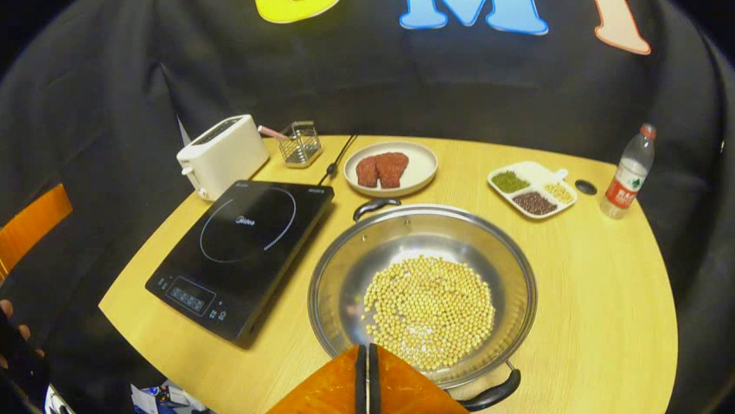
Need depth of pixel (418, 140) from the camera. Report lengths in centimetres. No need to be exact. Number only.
73

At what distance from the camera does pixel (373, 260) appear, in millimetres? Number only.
396

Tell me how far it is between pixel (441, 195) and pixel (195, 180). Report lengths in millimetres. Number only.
559

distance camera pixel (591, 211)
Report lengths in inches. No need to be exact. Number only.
17

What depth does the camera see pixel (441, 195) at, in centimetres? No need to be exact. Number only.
53

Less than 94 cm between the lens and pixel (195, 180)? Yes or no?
Yes

